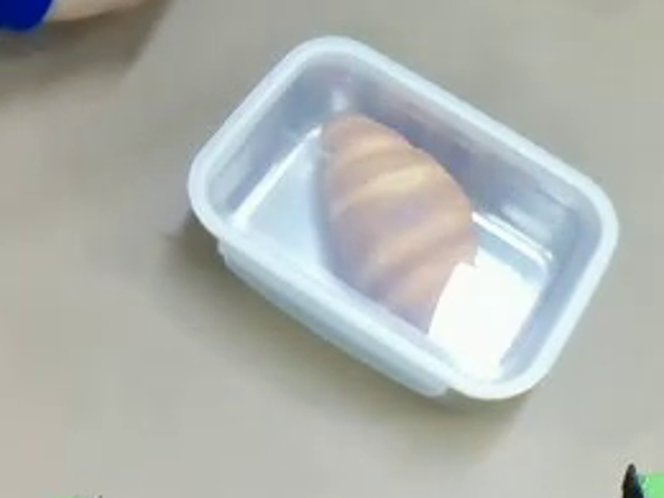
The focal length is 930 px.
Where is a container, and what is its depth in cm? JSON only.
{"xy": [305, 205], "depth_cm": 49.5}
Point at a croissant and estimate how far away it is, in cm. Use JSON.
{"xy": [402, 236], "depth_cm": 44.9}
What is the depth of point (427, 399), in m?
0.46
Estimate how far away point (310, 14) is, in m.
0.56
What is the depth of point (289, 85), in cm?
46.6
